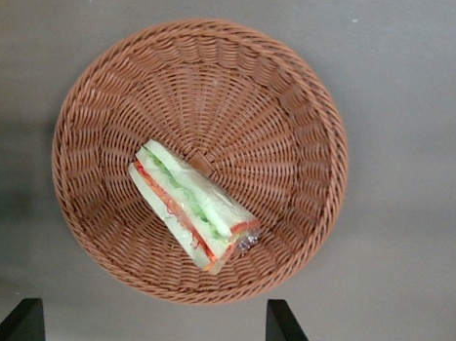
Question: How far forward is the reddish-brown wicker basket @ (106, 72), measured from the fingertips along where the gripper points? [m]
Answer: about 0.225 metres

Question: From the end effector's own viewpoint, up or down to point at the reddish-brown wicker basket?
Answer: up

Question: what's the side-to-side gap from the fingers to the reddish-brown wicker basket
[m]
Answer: 0.063 metres to the left

